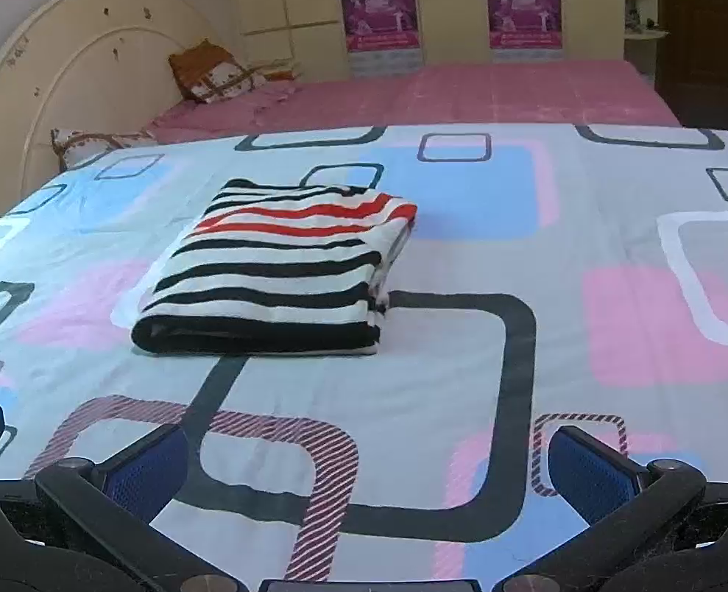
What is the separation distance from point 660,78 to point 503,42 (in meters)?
1.104

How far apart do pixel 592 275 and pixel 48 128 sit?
1.513 metres

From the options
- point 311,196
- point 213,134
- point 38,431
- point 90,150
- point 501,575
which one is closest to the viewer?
point 501,575

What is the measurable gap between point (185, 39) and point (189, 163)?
61.30 inches

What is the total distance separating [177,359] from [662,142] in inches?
30.17

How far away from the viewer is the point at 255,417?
1.319ft

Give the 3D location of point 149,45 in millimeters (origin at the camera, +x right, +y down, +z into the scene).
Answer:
(-817, -953, 1831)

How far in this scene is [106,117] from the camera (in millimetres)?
1631

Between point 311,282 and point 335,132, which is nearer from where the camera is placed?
point 311,282

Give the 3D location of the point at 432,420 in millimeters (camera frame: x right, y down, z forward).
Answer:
(49, 89, 384)

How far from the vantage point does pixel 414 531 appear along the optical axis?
1.022 feet

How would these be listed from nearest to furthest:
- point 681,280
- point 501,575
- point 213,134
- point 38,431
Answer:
point 501,575, point 38,431, point 681,280, point 213,134

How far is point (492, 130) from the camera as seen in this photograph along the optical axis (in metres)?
0.846

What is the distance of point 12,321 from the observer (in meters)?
0.537

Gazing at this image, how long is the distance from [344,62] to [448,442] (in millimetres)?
2667

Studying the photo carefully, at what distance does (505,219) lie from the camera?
0.608 m

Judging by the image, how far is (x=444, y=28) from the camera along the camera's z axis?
8.205 ft

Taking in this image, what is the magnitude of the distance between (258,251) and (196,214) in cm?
23.3

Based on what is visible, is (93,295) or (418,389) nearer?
(418,389)

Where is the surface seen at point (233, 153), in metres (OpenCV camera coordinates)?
(-0.218, -0.238, 0.883)

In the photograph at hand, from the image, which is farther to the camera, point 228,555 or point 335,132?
point 335,132

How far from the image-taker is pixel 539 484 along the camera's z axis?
327mm

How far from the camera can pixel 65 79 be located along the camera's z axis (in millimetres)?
1413
